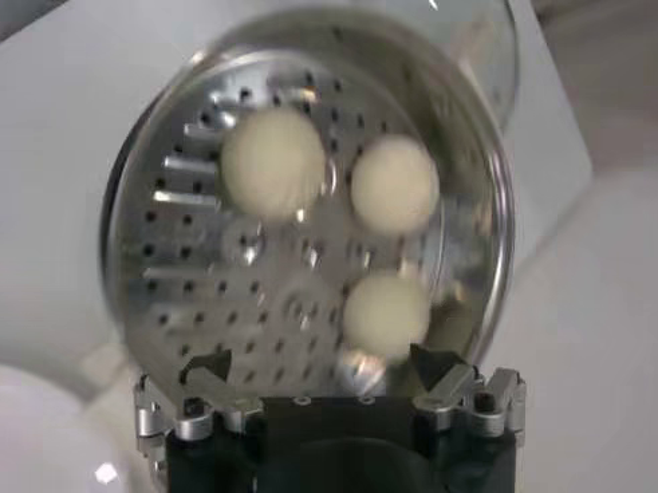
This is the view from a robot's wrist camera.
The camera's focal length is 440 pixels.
So how far away from us is pixel (x=637, y=94) in this picture? Round it. Answer: 36 inches
In this photo, does pixel (x=618, y=165) lie less than 50 inches from the point the shot was taken from? Answer: Yes
When you look at this photo, can you tell me which of the two, pixel (x=310, y=303) or pixel (x=532, y=264), is positioned farther away from the camera that took it? Answer: Pixel (x=532, y=264)
